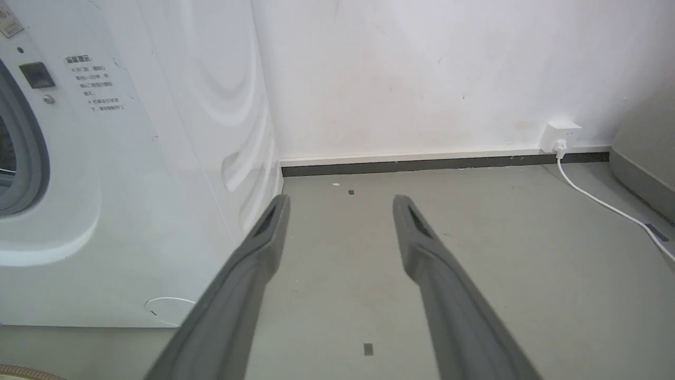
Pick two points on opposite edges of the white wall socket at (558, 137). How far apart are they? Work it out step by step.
Real size ≈ 10.1 cm
Edge pixels: (544, 131), (573, 144)
Size in pixels = √((573 − 544)² + (144 − 131)²) = 32 px
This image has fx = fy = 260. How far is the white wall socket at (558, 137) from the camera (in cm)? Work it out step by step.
Depth = focal length × real size / size in pixels = 260 × 10.1 / 32 = 82.1 cm
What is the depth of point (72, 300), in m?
0.42
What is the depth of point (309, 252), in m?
0.65
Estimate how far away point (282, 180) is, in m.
0.86
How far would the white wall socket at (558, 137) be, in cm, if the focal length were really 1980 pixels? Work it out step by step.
Depth = focal length × real size / size in pixels = 1980 × 10.1 / 32 = 624.9 cm
